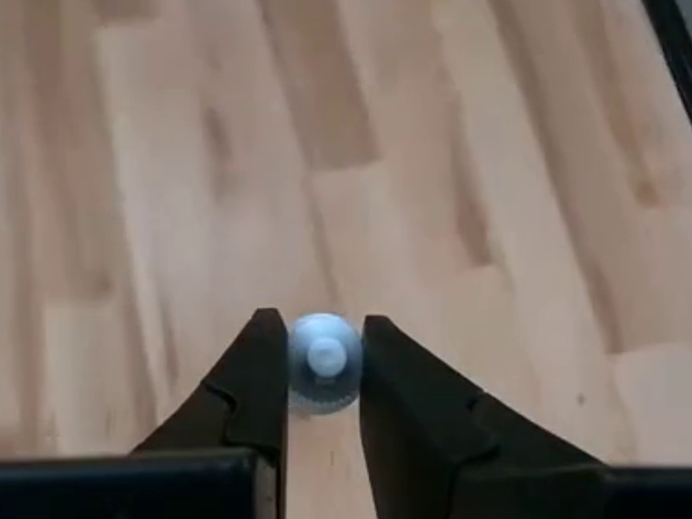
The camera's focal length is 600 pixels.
1. Give the range difference of the spot at pixel x=386, y=17 relative to the pale cap at x=323, y=364.
The spot at pixel x=386, y=17 is farther by 0.235 meters.
2. Is the camera more than 0.5 meters away from the spot at pixel x=66, y=175?
No.
3. quick q: the spot at pixel x=507, y=378 under 0.7 meters from the cam?
Yes.
4. How far into the scene is the spot at pixel x=169, y=331, counting from the camera?
The camera is 0.273 meters from the spot at pixel x=169, y=331.
5. For this image, determine the depth of the spot at pixel x=52, y=50.
Somewhere near 0.293 meters.
6. Report the point-to-point distance between the pale cap at x=323, y=364 and the spot at pixel x=401, y=171.
My estimate is 0.226 meters.
7. Give me the depth of the spot at pixel x=155, y=33.
0.305 meters.
